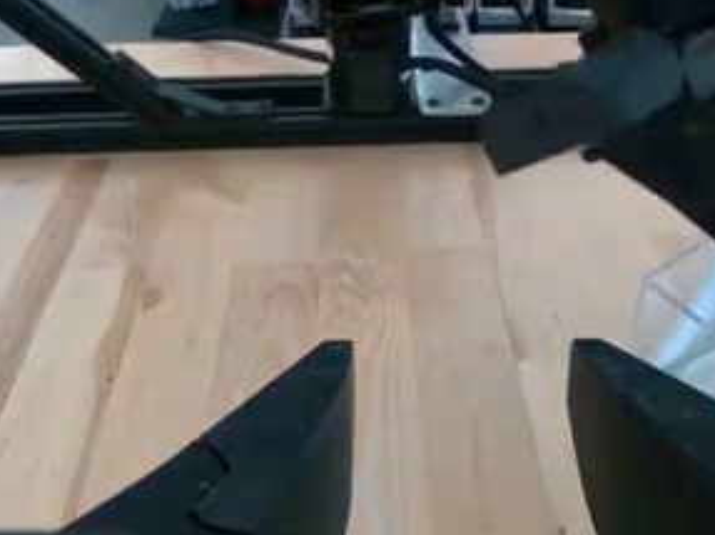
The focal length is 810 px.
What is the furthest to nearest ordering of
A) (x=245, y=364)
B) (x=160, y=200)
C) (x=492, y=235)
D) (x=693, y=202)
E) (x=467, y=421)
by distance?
(x=160, y=200) → (x=492, y=235) → (x=245, y=364) → (x=467, y=421) → (x=693, y=202)

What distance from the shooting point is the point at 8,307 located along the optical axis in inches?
16.53

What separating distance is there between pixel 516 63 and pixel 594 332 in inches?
12.13

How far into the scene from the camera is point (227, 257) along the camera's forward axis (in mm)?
449

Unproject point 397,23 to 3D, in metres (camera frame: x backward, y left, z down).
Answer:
(-0.508, -0.026, -0.157)

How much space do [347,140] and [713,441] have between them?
1.570 feet

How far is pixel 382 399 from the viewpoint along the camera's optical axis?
36.2cm

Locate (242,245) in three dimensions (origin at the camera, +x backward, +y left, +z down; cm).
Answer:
(-45.7, 6.4, -1.3)

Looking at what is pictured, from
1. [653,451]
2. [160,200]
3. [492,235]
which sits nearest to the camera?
[653,451]

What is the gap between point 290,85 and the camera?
56.6cm

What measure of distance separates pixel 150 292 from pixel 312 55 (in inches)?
10.33

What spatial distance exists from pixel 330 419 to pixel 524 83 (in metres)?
0.520

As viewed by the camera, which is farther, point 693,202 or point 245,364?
point 245,364

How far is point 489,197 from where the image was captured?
0.490m

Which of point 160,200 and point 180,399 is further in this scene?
point 160,200

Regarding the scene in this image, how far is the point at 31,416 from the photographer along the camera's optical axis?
0.360m

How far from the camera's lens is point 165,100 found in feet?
1.723

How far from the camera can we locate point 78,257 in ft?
1.486

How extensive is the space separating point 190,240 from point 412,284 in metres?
0.133

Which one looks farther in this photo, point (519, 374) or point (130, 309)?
point (130, 309)

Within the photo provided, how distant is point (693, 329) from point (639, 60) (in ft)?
0.427

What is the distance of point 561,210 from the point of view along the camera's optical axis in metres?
0.475

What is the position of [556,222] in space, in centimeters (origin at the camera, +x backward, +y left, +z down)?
(-46.6, -11.7, -2.6)
